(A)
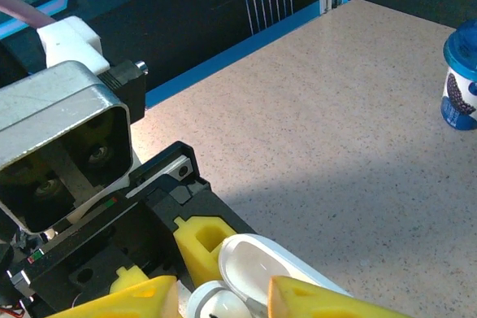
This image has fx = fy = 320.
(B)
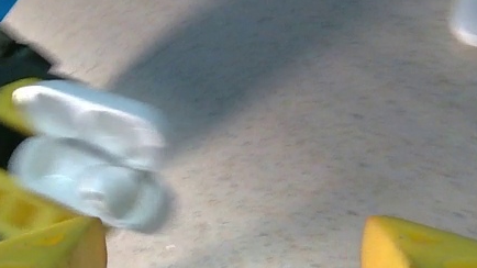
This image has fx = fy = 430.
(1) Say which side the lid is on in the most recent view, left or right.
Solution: left
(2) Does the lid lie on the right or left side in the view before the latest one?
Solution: right
